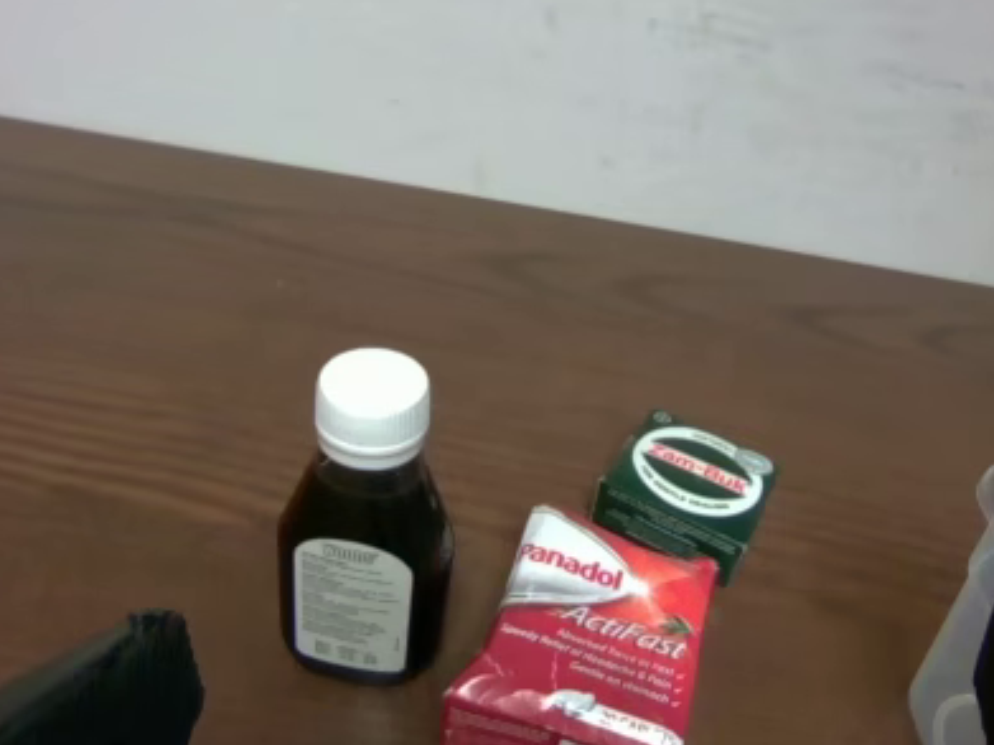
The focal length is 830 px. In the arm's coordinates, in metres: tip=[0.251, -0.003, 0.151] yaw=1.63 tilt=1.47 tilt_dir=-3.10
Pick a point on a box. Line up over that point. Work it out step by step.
Box: at (682, 492)
Where the gripper would land: below the picture
Gap right in the picture ~ 0.071 m
Gap up in the picture ~ 0.188 m
Picture right, in the arm's axes = (cos(yaw), sin(yaw)) = (cos(1.63), sin(1.63)) = (-0.059, 0.998)
Picture up, in the arm's axes = (-sin(yaw), cos(yaw)) = (-0.998, -0.059)
Move = gap right * picture right + gap up * picture up = 0.071 * (-0.059, 0.998) + 0.188 * (-0.998, -0.059) = (-0.192, 0.060) m
New position = tip + move = (0.251, -0.003) + (-0.192, 0.060) = (0.059, 0.057) m
Distance to move = sqrt((-0.192)**2 + 0.060**2) = 0.201 m
Lined up to begin with (within 0.02 m)? 0.201 >= 0.02, so no
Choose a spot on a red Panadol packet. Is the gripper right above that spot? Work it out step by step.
Red Panadol packet: at (570, 697)
Where the gripper would land: below the picture
Gap right in the picture ~ 0.026 m
Gap up in the picture ~ 0.085 m
Picture right, in the arm's axes = (cos(yaw), sin(yaw)) = (cos(1.63), sin(1.63)) = (-0.059, 0.998)
Picture up, in the arm's axes = (-sin(yaw), cos(yaw)) = (-0.998, -0.059)
Move = gap right * picture right + gap up * picture up = 0.026 * (-0.059, 0.998) + 0.085 * (-0.998, -0.059) = (-0.086, 0.021) m
New position = tip + move = (0.251, -0.003) + (-0.086, 0.021) = (0.165, 0.018) m
Distance to move = sqrt((-0.086)**2 + 0.021**2) = 0.089 m
Lined up (within 0.02 m)? 0.089 >= 0.02, so no
